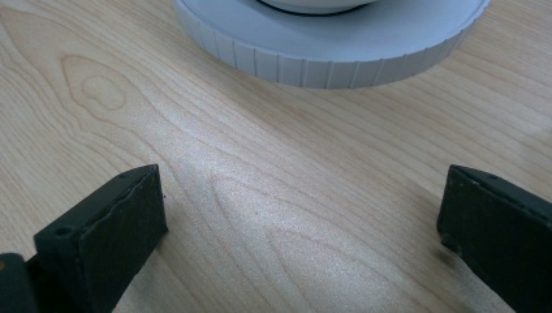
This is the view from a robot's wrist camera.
Q1. Which would the camera see as farther away: the ribbed white stand at pixel (326, 59) or the surface at (275, 270)?
A1. The ribbed white stand at pixel (326, 59)

Q2. How far are the ribbed white stand at pixel (326, 59) and the surface at (343, 116) from each other?
A2. 24 mm

Q3. Not the pixel distance, the real one: how far is the surface at (270, 235) from the surface at (185, 121)?
A3. 57 mm

Q4. From the camera, how far is the surface at (185, 121)?
A4. 115 mm

Q5. Distance from camera to the surface at (250, 76) minus distance to the surface at (270, 235): what is it?
A5. 32 mm

Q6. If you stretched a string from the surface at (98, 58) straight to the surface at (46, 183), how long would it be?
A6. 63 mm

Q7. Is the surface at (98, 58) in front of the surface at (46, 183), as seen from the camera?
A7. Nope

Q8. what is distance of the surface at (343, 116) to the camera
A8. 115 mm

